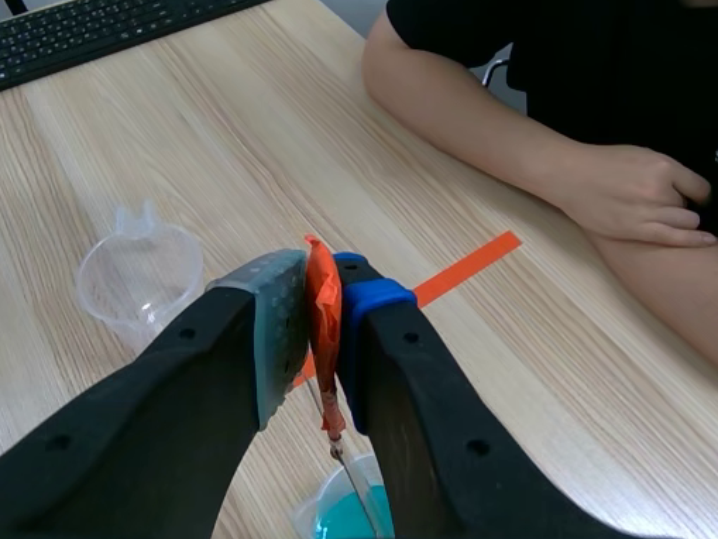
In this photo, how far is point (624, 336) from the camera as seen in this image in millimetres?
486

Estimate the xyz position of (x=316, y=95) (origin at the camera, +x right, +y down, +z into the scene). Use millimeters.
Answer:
(-51, -210, 661)

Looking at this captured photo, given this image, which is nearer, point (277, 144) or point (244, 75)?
point (277, 144)

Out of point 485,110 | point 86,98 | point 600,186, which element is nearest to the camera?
point 600,186

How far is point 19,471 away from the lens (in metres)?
0.060

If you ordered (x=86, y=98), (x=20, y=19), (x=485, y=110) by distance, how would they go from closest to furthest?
(x=485, y=110), (x=86, y=98), (x=20, y=19)

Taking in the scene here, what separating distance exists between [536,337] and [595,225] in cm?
11.8

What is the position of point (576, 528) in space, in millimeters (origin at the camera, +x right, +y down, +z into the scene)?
(22, 27, 56)

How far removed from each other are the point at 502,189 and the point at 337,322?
0.504 meters

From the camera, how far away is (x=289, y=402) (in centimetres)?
45.9

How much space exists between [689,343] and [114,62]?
717mm

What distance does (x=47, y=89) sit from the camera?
26.29 inches

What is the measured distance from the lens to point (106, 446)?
0.064 m

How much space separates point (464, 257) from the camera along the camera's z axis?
53.3 cm

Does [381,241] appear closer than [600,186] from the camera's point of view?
No

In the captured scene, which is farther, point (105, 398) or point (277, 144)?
point (277, 144)

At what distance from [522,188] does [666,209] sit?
0.440 ft

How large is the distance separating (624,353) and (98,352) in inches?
18.12

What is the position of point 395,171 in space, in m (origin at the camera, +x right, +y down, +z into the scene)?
(0.040, -0.106, 0.594)

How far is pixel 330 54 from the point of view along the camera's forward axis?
2.306 ft

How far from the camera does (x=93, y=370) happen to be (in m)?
0.475

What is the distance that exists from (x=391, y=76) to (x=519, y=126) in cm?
15.1

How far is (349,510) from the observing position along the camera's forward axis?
38.9cm
